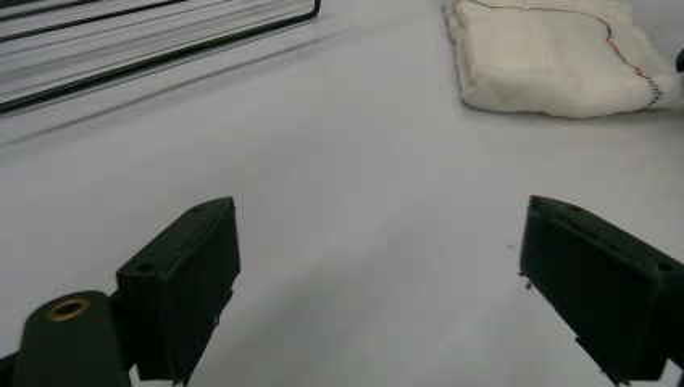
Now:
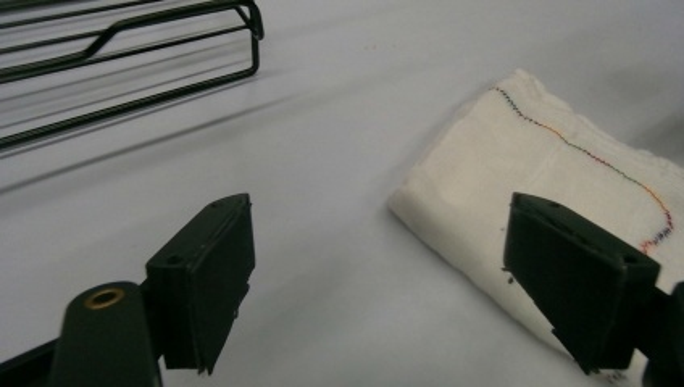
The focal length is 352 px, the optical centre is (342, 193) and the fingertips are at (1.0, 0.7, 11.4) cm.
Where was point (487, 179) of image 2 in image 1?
[518, 49]
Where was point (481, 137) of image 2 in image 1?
[493, 29]
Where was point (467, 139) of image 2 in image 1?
[486, 34]
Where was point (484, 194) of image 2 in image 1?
[524, 56]
